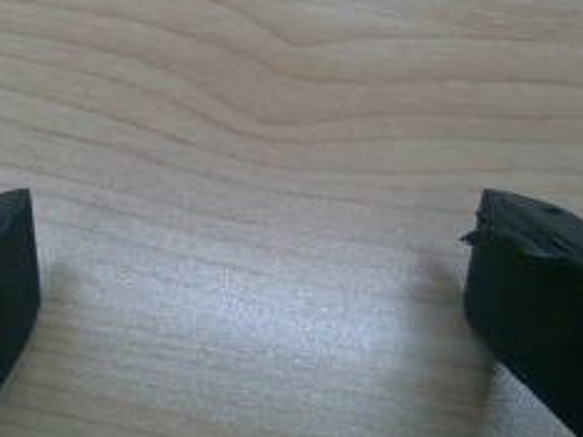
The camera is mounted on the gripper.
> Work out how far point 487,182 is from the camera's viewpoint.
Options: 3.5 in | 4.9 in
4.9 in
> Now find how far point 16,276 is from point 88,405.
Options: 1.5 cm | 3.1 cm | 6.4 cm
3.1 cm
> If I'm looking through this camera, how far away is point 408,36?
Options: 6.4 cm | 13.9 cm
13.9 cm
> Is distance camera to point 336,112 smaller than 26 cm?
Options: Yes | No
Yes
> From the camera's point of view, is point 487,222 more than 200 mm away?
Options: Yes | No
No
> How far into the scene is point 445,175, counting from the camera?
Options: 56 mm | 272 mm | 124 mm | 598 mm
124 mm
